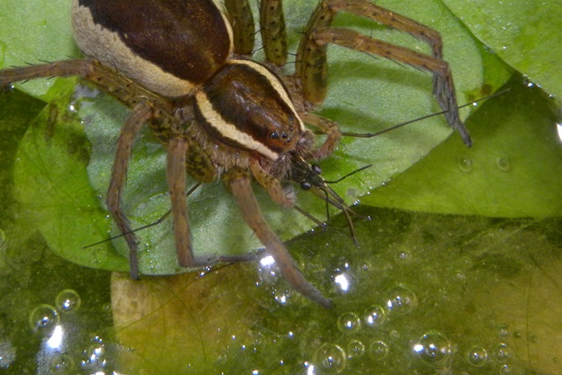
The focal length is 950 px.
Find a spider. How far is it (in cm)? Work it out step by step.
Location: (224, 82)
Opposite edges: (73, 32), (470, 141)
Apparent size = sqrt((470 - 73)^2 + (141 - 32)^2) = 412 px
True size: about 3.3 cm
Distance = focal length * true size / apparent size = 950 * 3.3 / 412 = 7.6 cm
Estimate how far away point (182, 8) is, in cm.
7.5
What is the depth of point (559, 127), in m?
0.081
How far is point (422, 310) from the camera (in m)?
0.080
